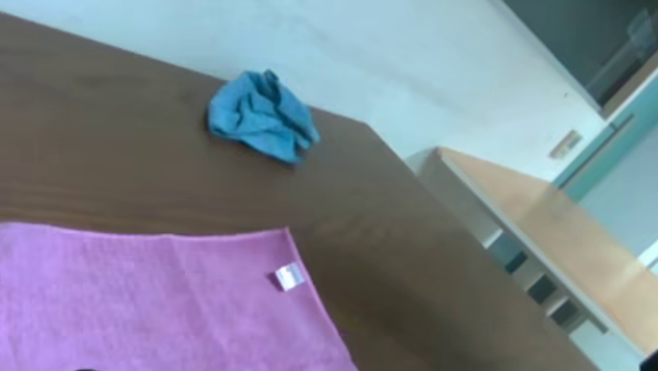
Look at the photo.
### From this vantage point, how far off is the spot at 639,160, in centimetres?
The depth of the spot at 639,160 is 256.7 cm.

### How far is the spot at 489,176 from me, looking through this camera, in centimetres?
In camera coordinates, the spot at 489,176 has a depth of 149.8 cm.

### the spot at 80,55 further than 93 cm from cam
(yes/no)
no

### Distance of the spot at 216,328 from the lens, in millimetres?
The spot at 216,328 is at a depth of 398 mm.

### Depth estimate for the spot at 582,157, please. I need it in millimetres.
Relative to the camera, the spot at 582,157 sits at a depth of 2287 mm.

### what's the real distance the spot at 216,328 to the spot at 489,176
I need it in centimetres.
Measured point to point, the spot at 216,328 and the spot at 489,176 are 123.8 cm apart.

